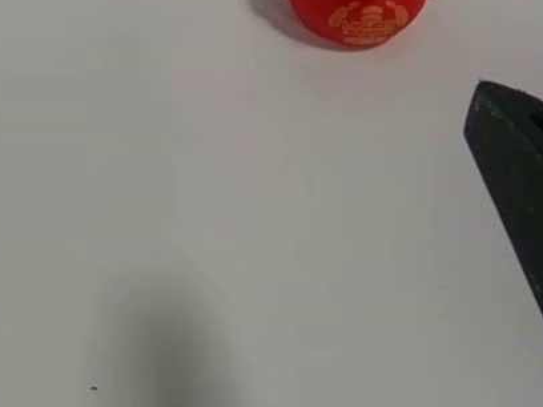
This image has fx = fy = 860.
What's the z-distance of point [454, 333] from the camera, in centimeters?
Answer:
About 20.7 cm.
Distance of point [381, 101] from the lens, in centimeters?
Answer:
25.3 cm.
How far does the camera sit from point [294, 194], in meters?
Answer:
Around 0.227 m.
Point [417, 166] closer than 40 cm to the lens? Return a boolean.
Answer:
true
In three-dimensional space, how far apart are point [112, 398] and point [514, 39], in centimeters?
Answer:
Around 16.9 cm.
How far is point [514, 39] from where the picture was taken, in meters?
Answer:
Close to 0.278 m.
